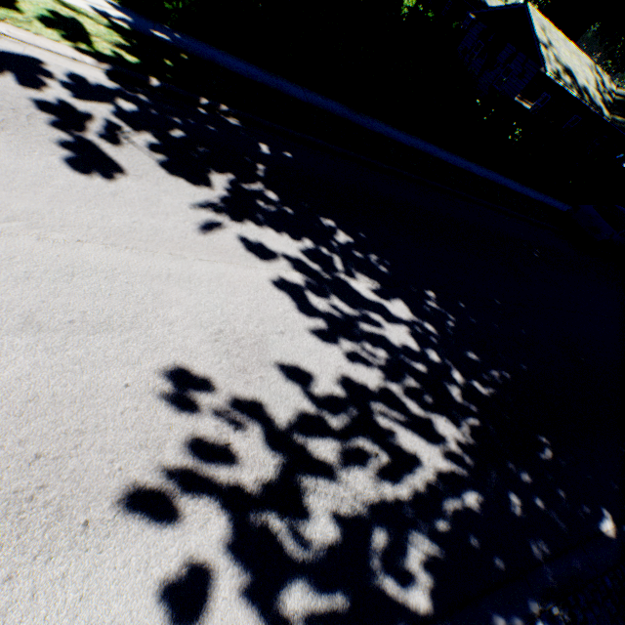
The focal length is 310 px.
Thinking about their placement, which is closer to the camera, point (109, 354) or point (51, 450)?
point (51, 450)

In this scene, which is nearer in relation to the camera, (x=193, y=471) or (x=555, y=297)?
(x=193, y=471)

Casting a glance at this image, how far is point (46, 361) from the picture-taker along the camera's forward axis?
114 inches

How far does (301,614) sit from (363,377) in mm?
2512

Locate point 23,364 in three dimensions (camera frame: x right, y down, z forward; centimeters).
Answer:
(-259, 47, 280)

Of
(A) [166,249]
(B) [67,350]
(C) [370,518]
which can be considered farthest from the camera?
(A) [166,249]

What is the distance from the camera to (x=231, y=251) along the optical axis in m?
4.63

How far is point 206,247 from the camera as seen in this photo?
4.46 m

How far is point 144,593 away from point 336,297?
3938 millimetres

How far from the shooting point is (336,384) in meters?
4.10

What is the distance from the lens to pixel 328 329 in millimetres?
4582

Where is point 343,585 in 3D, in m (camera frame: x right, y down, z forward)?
(0.28, 2.52, 2.89)

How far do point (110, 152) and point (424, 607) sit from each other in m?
6.92

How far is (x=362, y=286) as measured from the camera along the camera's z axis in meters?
5.48

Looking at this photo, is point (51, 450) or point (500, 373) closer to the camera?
point (51, 450)

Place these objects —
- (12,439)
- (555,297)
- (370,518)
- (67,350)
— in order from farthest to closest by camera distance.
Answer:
(555,297) → (370,518) → (67,350) → (12,439)

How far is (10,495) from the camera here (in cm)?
233

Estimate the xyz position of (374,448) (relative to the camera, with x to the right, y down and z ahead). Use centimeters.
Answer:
(76, 166, 381)

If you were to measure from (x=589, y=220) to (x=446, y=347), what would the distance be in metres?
12.6

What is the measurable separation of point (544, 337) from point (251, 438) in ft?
24.1

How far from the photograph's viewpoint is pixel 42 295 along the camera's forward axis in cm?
318

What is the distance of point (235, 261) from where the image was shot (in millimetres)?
4555

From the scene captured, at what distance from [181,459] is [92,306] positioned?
1874 millimetres
